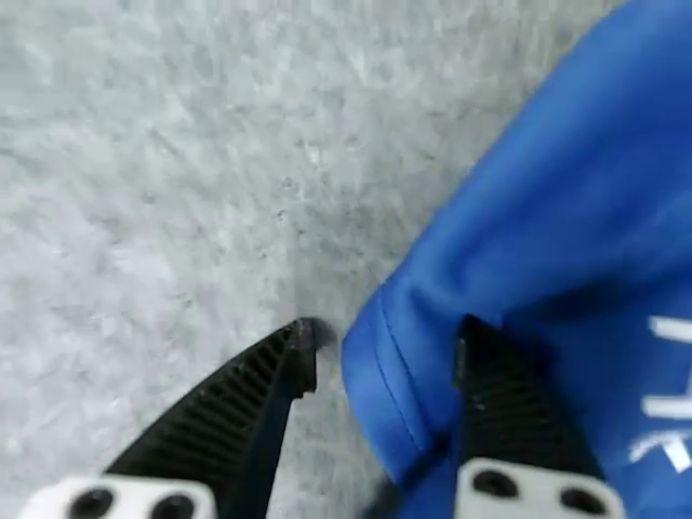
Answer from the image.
[request] what depth is the spot at (416, 294) at
[reply] The picture puts the spot at (416, 294) at a depth of 11.3 cm.
[request] dist the spot at (266, 277) to the spot at (87, 491)?
[reply] The 3D distance between the spot at (266, 277) and the spot at (87, 491) comes to 5.6 cm.
[request] Determine whether the spot at (87, 491) or the spot at (248, 56) is closer to the camera.
[reply] The spot at (87, 491) and the spot at (248, 56) differ in depth, and the closer of them is the spot at (87, 491).
[request] Give the 3D distance separating the blue shirt at pixel (562, 216) and the spot at (416, 294).
[reply] distance from the blue shirt at pixel (562, 216) to the spot at (416, 294) is roughly 3.6 cm
[request] From this vantage point, how far off is the blue shirt at pixel (562, 216)?
[reply] From where the picture was taken, the blue shirt at pixel (562, 216) is about 10.8 cm away.
[request] what is distance of the spot at (519, 76) to the camera
[reply] The distance between the lens and the spot at (519, 76) is 10.6 cm.
